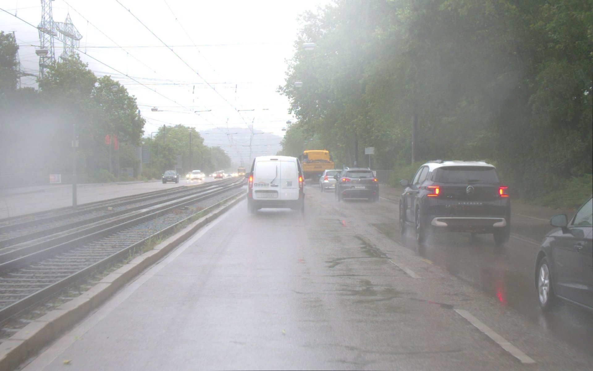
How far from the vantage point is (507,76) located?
4578cm

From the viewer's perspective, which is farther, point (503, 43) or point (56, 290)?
point (503, 43)

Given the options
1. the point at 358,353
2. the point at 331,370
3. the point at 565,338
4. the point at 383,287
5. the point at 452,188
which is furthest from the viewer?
the point at 452,188

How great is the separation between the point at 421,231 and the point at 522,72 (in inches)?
926

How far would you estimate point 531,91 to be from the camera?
37.1m

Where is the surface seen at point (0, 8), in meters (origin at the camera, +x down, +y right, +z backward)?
(-12.49, -21.38, -76.86)

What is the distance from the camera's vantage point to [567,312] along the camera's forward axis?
10.3 m

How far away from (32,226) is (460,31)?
764 inches

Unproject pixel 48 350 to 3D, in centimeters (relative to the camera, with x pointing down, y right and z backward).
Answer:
(131, -193, -831)

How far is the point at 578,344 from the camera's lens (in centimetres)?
864

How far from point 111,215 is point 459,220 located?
1735 centimetres

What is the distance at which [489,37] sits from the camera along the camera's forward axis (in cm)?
3871

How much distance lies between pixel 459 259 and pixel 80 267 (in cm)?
687

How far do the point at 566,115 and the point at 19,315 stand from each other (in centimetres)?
2574

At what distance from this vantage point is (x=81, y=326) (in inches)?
376

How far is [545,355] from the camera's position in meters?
8.46

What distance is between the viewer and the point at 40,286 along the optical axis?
48.0 ft

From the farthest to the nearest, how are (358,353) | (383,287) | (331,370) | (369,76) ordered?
(369,76)
(383,287)
(358,353)
(331,370)

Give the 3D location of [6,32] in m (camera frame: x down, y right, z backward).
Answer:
(-10.79, -21.00, -77.31)

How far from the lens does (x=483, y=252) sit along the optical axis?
17.9 m

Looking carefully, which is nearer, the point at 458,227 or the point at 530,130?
the point at 458,227

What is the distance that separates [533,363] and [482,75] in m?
30.8

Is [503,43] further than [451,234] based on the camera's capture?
Yes
